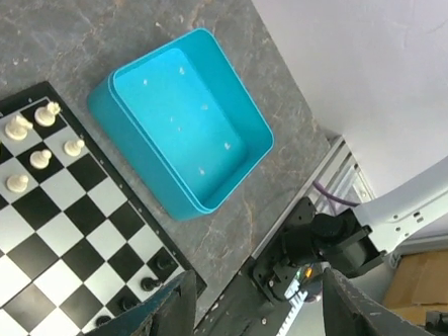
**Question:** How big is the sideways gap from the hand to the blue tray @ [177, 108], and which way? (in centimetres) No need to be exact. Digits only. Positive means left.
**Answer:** +11

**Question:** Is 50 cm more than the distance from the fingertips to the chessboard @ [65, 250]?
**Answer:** Yes

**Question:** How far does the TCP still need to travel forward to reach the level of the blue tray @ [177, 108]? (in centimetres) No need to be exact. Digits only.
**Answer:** 37

